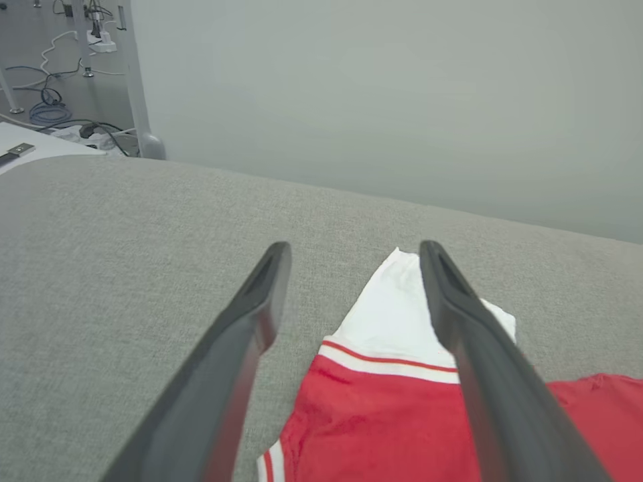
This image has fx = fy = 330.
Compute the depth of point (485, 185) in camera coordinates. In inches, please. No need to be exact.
25in
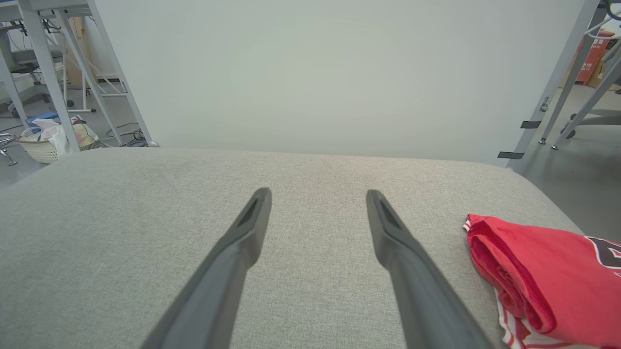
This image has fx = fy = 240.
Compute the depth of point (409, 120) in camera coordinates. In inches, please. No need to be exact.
26in
